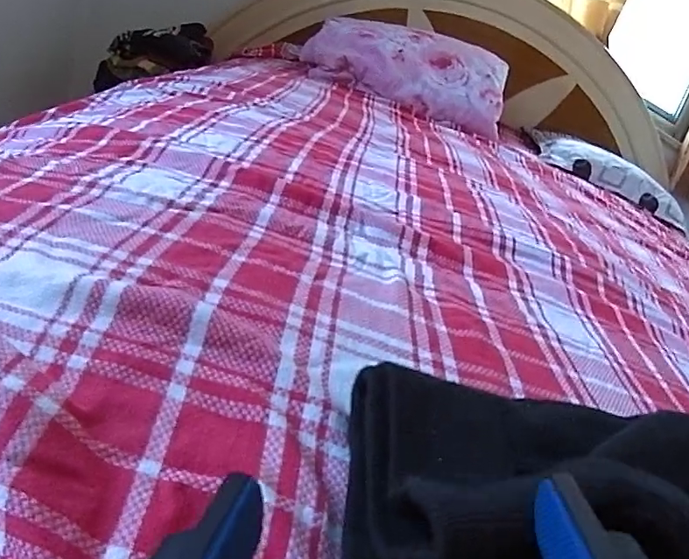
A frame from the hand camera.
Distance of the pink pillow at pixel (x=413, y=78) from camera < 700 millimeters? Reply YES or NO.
NO
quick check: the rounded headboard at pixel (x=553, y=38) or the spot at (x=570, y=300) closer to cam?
The closer one is the spot at (x=570, y=300).
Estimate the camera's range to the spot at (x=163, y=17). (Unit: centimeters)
The camera is 171.4 centimeters from the spot at (x=163, y=17).
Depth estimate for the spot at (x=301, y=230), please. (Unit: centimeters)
34.9 centimeters, roughly.
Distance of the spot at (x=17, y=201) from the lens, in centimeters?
That's 26.3 centimeters.
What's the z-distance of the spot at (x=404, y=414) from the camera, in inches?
Around 7.4 inches.
